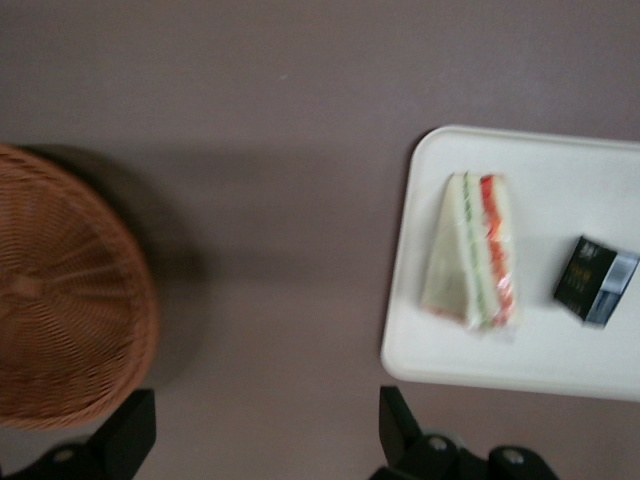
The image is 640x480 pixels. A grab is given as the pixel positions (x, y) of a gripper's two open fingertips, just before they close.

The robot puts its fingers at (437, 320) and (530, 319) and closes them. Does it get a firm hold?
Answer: Yes

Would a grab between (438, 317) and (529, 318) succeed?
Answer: Yes

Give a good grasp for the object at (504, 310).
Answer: [[437, 263], [531, 263]]

